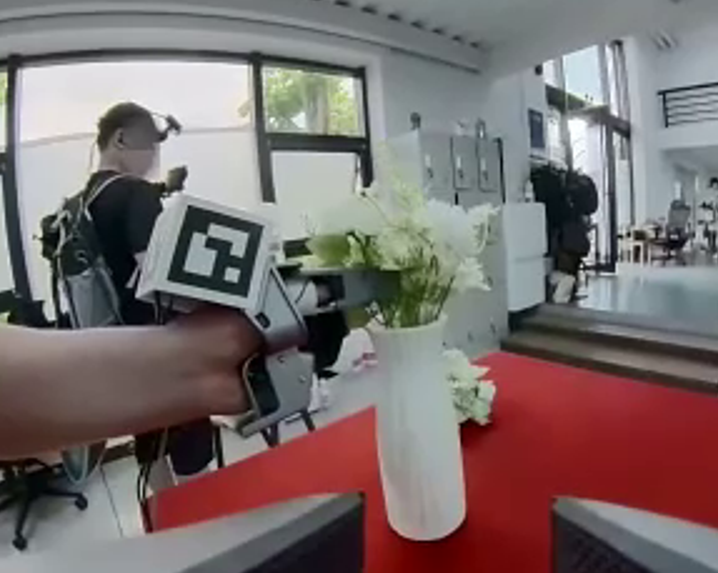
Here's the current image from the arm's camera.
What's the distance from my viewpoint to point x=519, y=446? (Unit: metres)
Looks like 0.48 meters.
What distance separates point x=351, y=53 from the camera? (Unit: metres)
It's 2.98 meters away.
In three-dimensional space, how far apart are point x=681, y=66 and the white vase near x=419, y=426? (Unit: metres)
It's about 7.74 meters.
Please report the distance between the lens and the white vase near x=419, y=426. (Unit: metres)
It's about 0.34 meters away.
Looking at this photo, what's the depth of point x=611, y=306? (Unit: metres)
Point x=611, y=306 sits about 3.13 meters away.
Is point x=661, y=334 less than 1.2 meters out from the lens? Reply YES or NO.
NO
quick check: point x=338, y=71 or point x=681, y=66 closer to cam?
Point x=338, y=71 is nearer.
